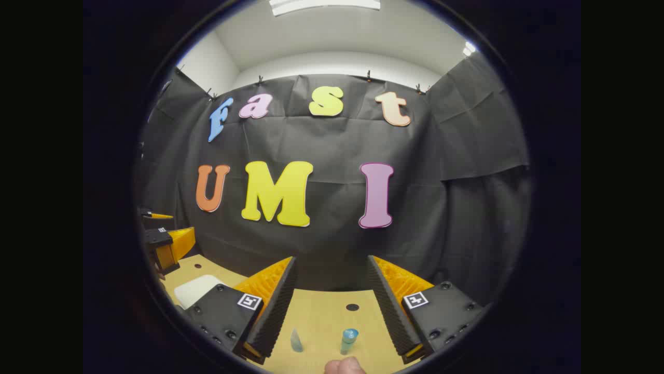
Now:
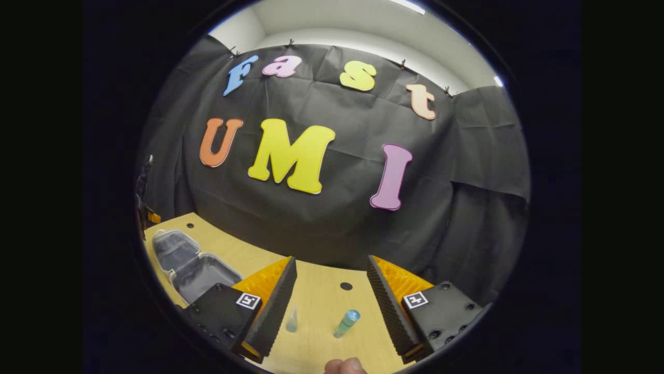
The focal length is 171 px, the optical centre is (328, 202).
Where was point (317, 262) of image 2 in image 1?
[322, 289]
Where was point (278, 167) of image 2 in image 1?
[267, 206]
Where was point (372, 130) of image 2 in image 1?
[348, 153]
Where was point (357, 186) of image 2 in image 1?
[343, 211]
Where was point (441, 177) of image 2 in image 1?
[430, 180]
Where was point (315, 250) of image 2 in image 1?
[318, 278]
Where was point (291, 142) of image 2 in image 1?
[274, 181]
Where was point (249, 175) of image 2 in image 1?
[243, 217]
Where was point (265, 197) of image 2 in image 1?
[261, 235]
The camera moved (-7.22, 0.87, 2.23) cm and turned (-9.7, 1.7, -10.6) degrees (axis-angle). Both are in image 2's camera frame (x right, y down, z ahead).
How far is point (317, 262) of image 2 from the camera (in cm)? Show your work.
Same point in image 1: (322, 289)
Lens distortion: too large to triangulate
Depth by eye ~ 80.8 cm
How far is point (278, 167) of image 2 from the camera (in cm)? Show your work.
Same point in image 1: (267, 206)
Lens distortion: too large to triangulate
Depth by eye ~ 72.0 cm
